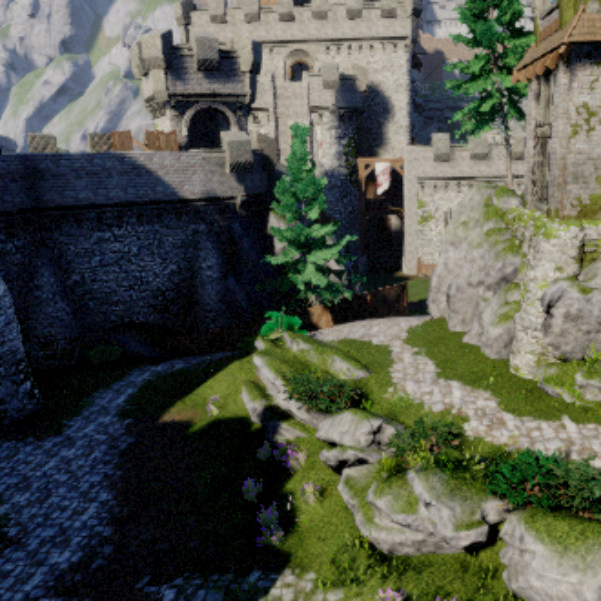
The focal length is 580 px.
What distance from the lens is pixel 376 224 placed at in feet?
181

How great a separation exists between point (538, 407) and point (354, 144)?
38.8 meters

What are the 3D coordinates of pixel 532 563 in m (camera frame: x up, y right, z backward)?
(-5.33, 4.74, -11.35)

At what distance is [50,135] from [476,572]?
31.3 meters

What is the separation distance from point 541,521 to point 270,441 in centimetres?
1079

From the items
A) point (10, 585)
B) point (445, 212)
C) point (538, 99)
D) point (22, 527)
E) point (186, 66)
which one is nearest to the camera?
point (10, 585)

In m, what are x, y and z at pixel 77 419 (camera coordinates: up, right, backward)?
(-4.80, -8.81, -24.67)

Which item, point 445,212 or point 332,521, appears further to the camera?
point 445,212

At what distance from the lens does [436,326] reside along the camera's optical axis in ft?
84.2

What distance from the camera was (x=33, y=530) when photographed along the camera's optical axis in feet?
57.3

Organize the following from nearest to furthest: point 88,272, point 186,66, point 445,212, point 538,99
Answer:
point 538,99, point 88,272, point 186,66, point 445,212

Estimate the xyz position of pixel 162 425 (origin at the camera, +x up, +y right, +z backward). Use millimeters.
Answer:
(-4891, -5239, -23645)

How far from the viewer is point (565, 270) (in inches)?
724

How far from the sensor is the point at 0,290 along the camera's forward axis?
991 inches

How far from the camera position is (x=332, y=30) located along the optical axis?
51381mm

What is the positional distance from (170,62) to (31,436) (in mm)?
22328

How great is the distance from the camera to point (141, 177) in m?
31.8

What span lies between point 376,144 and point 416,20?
36.3 ft

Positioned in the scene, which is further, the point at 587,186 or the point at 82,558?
the point at 587,186

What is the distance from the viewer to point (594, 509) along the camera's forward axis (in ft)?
37.6

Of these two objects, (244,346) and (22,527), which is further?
(244,346)

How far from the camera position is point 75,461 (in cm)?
2118

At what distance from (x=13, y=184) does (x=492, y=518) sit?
26068 mm
